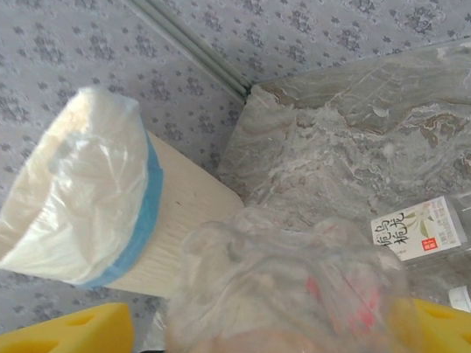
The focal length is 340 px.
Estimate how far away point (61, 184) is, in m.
0.35
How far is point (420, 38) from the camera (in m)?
0.51
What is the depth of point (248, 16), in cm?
60.2
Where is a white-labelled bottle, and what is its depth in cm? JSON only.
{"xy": [416, 227], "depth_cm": 34.5}
